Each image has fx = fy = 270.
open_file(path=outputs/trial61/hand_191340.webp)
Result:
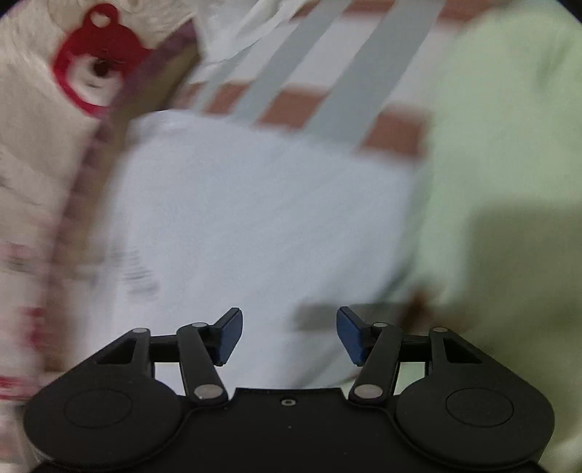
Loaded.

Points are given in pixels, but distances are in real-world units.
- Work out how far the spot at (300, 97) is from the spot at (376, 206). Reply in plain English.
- Going straight from the spot at (300, 97) to the spot at (376, 206) covers 158 mm.
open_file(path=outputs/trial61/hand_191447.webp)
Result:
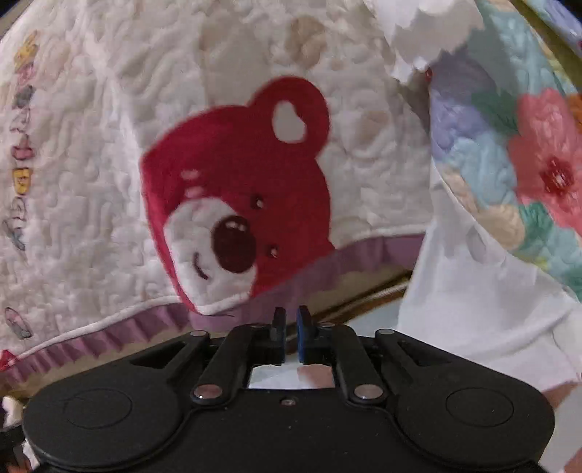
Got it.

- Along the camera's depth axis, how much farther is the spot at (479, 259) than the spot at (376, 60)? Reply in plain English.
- The depth of the spot at (479, 259) exceeds that of the spot at (376, 60) by 33 mm.
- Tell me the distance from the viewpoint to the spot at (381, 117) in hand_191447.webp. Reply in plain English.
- Seen from the camera, the spot at (381, 117) in hand_191447.webp lies at a depth of 205 mm.
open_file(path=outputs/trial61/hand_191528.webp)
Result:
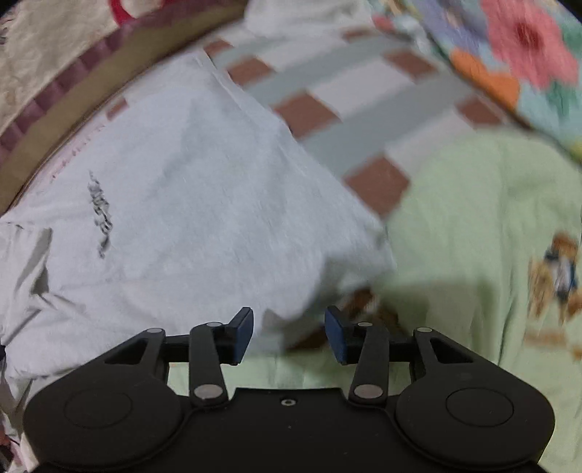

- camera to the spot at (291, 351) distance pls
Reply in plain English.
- The distance between the lens and the spot at (291, 351) is 185 mm.
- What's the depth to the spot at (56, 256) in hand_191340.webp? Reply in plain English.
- The range from the camera to the spot at (56, 256) in hand_191340.webp is 425 mm.
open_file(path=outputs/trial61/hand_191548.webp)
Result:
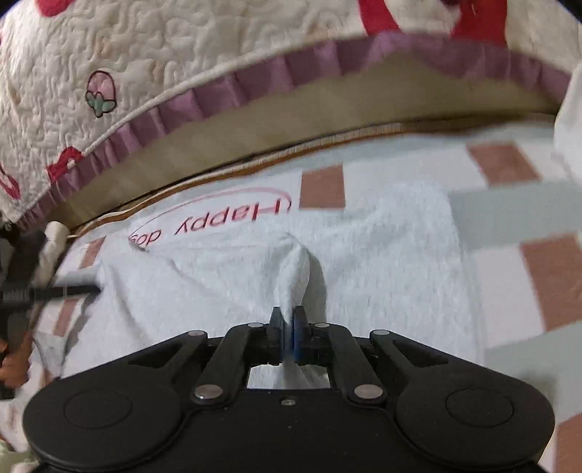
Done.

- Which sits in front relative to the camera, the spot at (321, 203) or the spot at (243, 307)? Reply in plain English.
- Between the spot at (321, 203) and the spot at (243, 307), the one more in the foreground is the spot at (243, 307).
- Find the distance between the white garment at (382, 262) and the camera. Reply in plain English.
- Looking through the camera, the white garment at (382, 262) is about 171 mm away.
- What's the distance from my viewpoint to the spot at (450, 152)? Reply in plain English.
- The spot at (450, 152) sits 206 mm from the camera.
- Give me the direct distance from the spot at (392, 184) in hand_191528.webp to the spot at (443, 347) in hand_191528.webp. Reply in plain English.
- The real-world distance between the spot at (392, 184) in hand_191528.webp and the spot at (443, 347) in hand_191528.webp is approximately 186 mm.
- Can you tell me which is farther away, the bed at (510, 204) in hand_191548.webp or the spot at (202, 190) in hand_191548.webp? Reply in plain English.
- Measured from the camera, the farther of the bed at (510, 204) in hand_191548.webp and the spot at (202, 190) in hand_191548.webp is the spot at (202, 190) in hand_191548.webp.
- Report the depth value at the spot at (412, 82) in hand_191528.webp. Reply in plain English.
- From the lens, the spot at (412, 82) in hand_191528.webp is about 272 mm away.
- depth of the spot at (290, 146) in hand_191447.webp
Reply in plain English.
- The spot at (290, 146) in hand_191447.webp lies at roughly 207 mm from the camera.
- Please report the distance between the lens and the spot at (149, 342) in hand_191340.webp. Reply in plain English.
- As far as I can tell, the spot at (149, 342) in hand_191340.webp is 80 mm from the camera.
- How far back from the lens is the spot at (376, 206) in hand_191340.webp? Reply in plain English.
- The spot at (376, 206) in hand_191340.webp sits 176 mm from the camera.
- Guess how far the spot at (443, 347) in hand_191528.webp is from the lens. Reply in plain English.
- As far as I can tell, the spot at (443, 347) in hand_191528.webp is 76 mm from the camera.
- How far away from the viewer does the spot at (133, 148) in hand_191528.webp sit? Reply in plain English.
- In camera coordinates, the spot at (133, 148) in hand_191528.webp has a depth of 293 mm.
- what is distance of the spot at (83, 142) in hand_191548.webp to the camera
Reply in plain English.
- The spot at (83, 142) in hand_191548.webp lies at roughly 321 mm from the camera.
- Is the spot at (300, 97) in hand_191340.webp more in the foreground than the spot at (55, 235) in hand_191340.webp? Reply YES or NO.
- YES
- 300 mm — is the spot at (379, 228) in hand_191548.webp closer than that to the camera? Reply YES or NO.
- YES
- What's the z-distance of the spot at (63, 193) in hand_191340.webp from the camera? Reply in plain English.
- Along the camera's viewing axis, the spot at (63, 193) in hand_191340.webp is 387 mm out.
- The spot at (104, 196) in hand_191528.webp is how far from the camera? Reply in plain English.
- The spot at (104, 196) in hand_191528.webp lies at roughly 273 mm from the camera.
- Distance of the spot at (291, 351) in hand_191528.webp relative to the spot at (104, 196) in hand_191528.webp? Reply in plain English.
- The distance from the spot at (104, 196) in hand_191528.webp to the spot at (291, 351) in hand_191528.webp is 282 mm.
